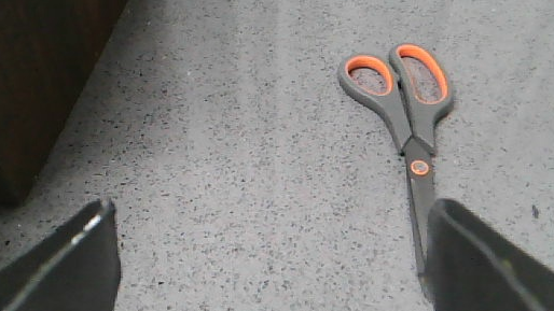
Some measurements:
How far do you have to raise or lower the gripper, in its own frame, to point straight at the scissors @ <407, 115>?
Move 2.8 in down.
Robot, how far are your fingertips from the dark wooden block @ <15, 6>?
8.9 in in a straight line.
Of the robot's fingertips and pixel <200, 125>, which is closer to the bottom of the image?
The robot's fingertips are closer to the bottom edge than pixel <200, 125>.
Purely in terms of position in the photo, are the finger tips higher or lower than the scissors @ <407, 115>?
In the photo, the finger tips appear lower than the scissors @ <407, 115>.
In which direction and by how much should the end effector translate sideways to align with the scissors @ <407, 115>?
Estimate: 3.6 in to the right.
